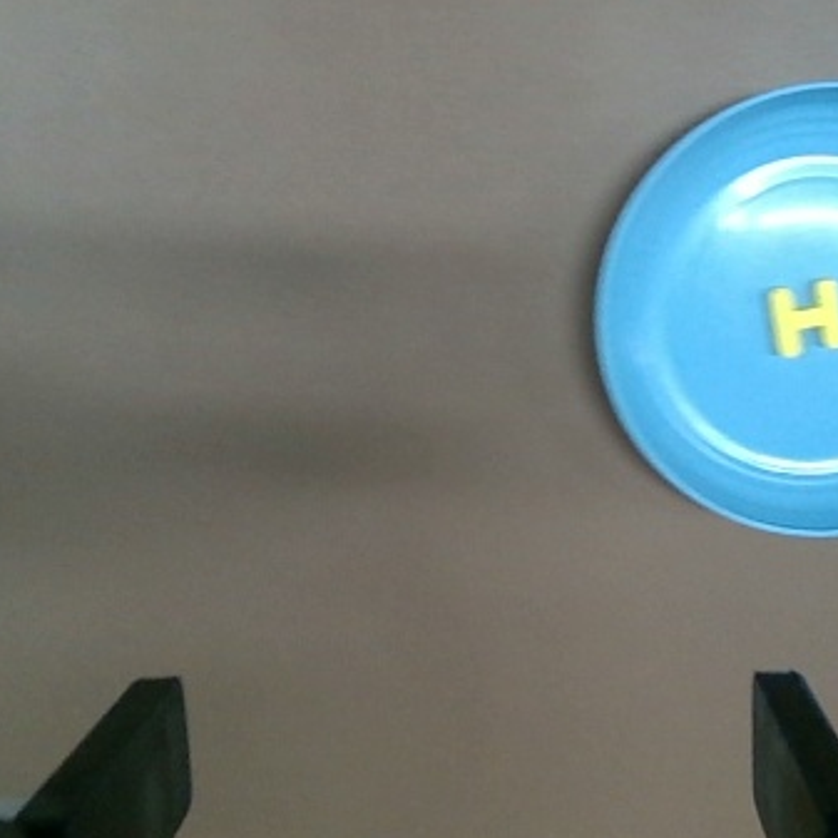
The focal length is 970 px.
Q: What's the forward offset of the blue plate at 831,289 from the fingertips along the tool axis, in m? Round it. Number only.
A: 0.27
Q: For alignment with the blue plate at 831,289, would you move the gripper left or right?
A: right
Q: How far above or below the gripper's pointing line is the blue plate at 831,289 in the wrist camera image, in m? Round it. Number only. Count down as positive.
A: -0.05
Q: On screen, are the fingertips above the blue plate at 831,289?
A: no
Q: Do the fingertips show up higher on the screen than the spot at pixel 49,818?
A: yes
